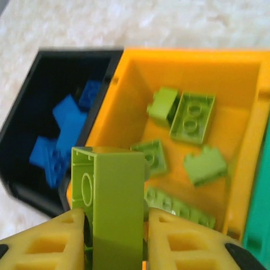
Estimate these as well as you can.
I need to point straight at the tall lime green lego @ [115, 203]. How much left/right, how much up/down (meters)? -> In the wrist camera view, aligning the jaws with the tall lime green lego @ [115, 203] takes a move of 0.000 metres right and 0.018 metres up.
